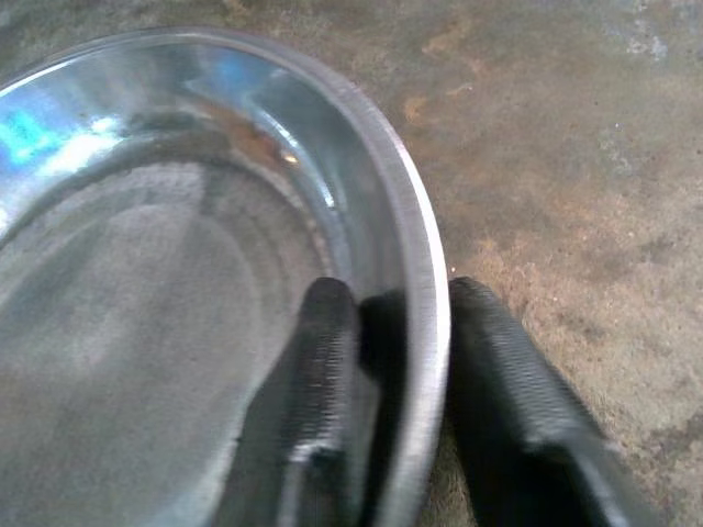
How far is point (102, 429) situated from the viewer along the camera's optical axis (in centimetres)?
11.4

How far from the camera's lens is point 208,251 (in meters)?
0.133

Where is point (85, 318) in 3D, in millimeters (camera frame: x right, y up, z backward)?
(-80, -18, -133)

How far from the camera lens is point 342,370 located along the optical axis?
0.068m

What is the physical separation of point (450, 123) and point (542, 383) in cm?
9.0

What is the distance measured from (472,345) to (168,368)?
83 mm

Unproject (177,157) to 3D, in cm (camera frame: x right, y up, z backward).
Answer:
(-6.0, 3.4, -15.2)

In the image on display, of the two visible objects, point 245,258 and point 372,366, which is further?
point 245,258

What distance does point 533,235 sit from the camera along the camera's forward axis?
0.111 metres

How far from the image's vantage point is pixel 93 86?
0.147 meters

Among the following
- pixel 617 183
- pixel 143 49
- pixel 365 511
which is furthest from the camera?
pixel 143 49

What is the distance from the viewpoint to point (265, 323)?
0.386 feet

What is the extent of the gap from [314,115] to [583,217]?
7.3 centimetres

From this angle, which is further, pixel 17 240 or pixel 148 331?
pixel 17 240

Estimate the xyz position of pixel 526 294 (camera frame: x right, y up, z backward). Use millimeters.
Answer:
(40, -9, -104)

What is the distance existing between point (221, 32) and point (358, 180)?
0.064m

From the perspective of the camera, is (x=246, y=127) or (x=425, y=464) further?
(x=246, y=127)

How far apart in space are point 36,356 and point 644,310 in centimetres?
16.1

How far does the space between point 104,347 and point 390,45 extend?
0.134m

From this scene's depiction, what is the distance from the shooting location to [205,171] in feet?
0.483

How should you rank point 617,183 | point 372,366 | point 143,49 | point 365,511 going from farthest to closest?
point 143,49 → point 617,183 → point 372,366 → point 365,511

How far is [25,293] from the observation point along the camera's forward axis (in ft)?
0.470

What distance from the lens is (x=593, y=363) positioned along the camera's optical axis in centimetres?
9.3
